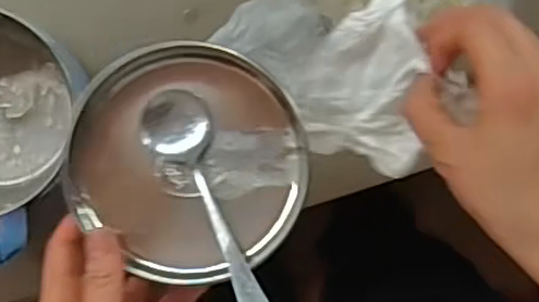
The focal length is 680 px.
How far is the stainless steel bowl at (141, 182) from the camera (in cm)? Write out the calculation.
Edges: (61, 173), (309, 173)
True size ≈ 14.2 cm
Apparent size = 309 − 61 = 248 px
Distance from the camera = focal length × true size / apparent size = 680 × 14.2 / 248 = 38.9 cm
